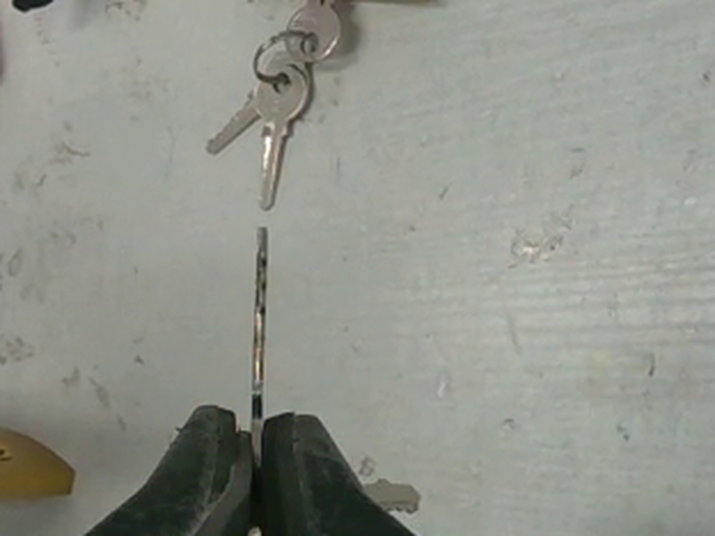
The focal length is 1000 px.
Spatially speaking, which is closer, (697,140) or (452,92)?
(697,140)

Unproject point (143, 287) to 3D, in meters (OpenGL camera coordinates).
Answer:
(-0.072, -0.007, -0.329)

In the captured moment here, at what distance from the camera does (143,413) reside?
32.2 cm

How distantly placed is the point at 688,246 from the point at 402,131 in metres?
0.085

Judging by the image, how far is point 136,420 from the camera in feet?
1.057

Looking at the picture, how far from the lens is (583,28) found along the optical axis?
257mm

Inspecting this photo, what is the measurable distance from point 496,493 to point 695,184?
8.9 cm

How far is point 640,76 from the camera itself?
0.813 feet

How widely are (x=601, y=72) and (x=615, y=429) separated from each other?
0.287 ft

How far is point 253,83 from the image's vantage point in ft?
1.031

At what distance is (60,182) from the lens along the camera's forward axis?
358mm

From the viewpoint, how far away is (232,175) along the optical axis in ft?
1.028

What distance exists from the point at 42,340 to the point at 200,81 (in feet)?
0.363

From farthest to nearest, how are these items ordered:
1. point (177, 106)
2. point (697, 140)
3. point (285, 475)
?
point (177, 106), point (697, 140), point (285, 475)

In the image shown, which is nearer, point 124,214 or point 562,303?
point 562,303

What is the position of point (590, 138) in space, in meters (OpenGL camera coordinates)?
(0.057, 0.032, -0.252)

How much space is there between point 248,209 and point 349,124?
0.140 feet

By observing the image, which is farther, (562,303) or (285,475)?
(562,303)

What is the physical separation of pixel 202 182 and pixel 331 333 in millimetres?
71

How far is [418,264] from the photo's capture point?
0.898ft

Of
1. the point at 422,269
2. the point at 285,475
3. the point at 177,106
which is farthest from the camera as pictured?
the point at 177,106

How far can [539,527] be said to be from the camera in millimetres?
246

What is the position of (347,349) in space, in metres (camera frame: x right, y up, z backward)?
(-0.003, -0.023, -0.282)
